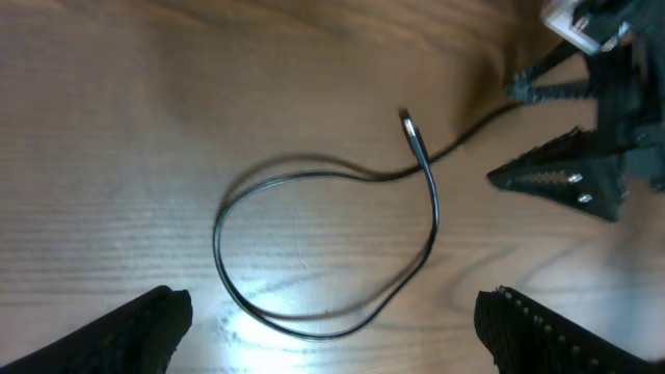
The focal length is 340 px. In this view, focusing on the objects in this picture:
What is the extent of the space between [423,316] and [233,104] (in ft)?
0.828

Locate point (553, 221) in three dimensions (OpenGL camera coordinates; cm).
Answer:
(23.1, -3.6, -35.5)

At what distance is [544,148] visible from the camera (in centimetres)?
21.1

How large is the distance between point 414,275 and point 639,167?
18.0 cm

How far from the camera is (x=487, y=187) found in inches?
12.51

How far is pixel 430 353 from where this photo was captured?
1.086ft

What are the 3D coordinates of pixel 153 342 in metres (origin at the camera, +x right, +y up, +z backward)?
(-0.047, -0.040, -0.086)

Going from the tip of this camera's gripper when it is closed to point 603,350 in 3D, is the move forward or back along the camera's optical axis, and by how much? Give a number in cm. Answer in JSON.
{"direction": "back", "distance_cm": 3.4}

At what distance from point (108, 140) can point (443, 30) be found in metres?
0.259

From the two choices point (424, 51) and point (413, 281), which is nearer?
point (424, 51)

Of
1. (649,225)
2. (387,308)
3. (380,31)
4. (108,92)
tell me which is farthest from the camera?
(649,225)

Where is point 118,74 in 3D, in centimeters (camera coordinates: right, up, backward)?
(-13.4, 7.0, -20.7)

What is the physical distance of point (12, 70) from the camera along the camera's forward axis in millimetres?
190

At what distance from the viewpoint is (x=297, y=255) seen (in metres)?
0.267

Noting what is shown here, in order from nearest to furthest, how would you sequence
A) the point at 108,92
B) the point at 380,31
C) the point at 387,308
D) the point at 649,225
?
1. the point at 108,92
2. the point at 380,31
3. the point at 387,308
4. the point at 649,225

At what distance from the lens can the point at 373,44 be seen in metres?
0.257

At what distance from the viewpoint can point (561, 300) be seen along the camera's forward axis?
38.3cm

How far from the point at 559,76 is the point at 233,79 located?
0.302m

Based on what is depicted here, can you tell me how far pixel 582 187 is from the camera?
0.679ft

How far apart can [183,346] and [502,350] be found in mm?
236

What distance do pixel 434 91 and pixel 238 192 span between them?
0.585 feet

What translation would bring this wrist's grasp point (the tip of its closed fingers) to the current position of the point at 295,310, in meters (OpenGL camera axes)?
(-0.031, -0.066, -0.180)

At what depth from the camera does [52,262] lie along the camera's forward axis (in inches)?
8.38

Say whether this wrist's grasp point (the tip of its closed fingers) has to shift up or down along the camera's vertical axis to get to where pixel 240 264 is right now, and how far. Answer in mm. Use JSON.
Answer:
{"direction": "down", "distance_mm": 24}

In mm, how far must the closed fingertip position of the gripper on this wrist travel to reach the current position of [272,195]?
166

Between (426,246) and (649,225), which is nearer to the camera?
(426,246)
